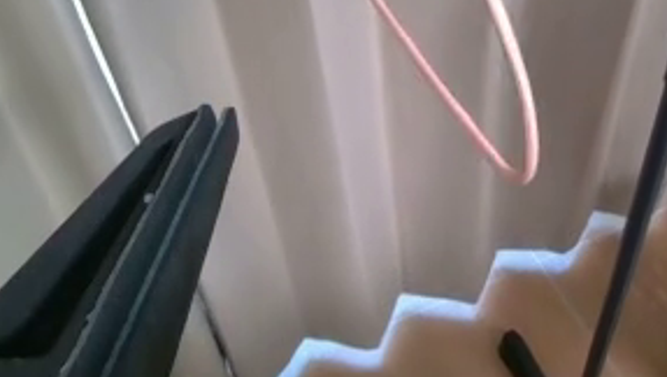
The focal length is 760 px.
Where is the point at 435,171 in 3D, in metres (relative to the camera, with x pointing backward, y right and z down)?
(-1.085, 0.148, -0.026)

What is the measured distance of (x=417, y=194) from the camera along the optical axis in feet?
3.720

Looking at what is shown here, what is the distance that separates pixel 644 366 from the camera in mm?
1245

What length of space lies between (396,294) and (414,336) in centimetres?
10.4

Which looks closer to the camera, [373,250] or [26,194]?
[26,194]

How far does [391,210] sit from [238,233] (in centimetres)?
26.7

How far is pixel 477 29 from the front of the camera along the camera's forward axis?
881 mm

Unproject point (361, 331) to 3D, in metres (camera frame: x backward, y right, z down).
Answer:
(-1.244, 0.048, 0.228)

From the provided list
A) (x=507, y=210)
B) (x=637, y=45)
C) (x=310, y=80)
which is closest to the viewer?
(x=310, y=80)

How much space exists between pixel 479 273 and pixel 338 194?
39.6 centimetres

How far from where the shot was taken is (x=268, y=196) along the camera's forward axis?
1007 millimetres

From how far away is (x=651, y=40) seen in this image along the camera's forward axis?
3.441 feet

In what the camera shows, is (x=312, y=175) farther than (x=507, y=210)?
No

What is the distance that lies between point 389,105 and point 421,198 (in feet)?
0.666

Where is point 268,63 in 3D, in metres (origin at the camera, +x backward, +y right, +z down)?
(-0.835, -0.067, -0.134)

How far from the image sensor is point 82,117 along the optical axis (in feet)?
2.472

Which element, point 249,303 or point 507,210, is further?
point 507,210

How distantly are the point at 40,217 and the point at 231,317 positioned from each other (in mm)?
291

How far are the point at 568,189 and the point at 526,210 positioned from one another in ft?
0.284

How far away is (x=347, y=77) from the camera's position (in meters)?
0.880

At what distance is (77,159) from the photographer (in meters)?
0.810

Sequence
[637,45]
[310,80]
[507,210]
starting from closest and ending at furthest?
[310,80], [637,45], [507,210]

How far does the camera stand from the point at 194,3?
2.474ft
